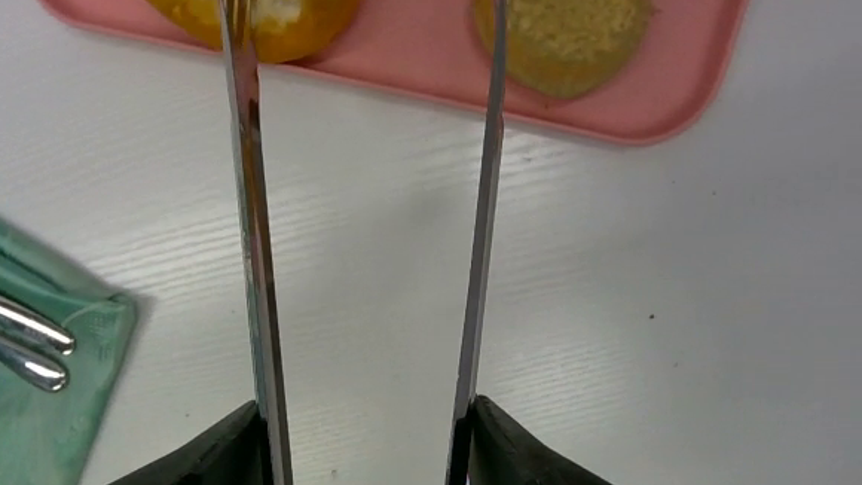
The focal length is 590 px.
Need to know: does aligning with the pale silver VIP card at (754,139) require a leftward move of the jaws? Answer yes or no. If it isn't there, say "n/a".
n/a
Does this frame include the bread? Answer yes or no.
yes
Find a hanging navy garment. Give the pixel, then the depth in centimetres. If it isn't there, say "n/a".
n/a
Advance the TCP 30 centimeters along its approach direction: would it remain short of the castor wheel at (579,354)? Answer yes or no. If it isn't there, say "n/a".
n/a
